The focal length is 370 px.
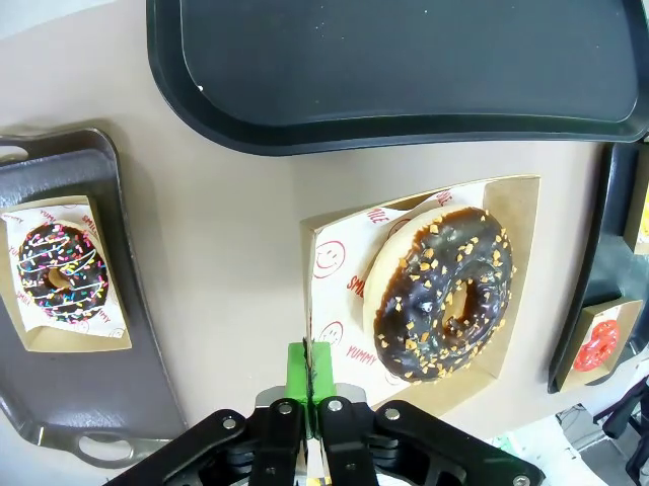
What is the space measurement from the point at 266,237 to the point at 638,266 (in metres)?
0.536

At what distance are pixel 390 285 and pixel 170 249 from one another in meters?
0.223

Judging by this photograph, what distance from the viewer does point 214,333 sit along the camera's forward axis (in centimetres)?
34.0

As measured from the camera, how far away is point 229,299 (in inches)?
12.91

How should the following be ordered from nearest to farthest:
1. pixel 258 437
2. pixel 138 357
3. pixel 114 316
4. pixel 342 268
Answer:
pixel 258 437, pixel 342 268, pixel 114 316, pixel 138 357

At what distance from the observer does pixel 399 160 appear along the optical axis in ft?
0.992

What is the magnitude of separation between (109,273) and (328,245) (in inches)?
8.56

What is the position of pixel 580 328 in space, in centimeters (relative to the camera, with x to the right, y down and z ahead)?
(34.1, 10.8, 39.6)

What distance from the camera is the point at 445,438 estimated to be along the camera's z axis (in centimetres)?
8.2

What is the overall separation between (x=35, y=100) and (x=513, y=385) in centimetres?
65.4

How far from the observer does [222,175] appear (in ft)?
0.933

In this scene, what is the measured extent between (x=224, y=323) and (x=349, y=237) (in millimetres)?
231

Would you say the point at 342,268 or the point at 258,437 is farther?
the point at 342,268

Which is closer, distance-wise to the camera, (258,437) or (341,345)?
(258,437)

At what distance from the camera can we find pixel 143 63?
0.239m

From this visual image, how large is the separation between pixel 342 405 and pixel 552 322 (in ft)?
1.444

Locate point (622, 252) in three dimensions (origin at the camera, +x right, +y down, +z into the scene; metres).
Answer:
(0.412, 0.007, 0.388)

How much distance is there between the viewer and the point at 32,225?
0.257 meters

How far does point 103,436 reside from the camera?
37.7 cm

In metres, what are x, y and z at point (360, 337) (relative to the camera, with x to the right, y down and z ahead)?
(0.018, 0.043, 0.173)

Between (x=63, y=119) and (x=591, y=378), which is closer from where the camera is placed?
(x=63, y=119)

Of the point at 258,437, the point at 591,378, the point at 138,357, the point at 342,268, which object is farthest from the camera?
the point at 591,378

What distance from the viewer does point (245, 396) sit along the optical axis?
37.8 centimetres
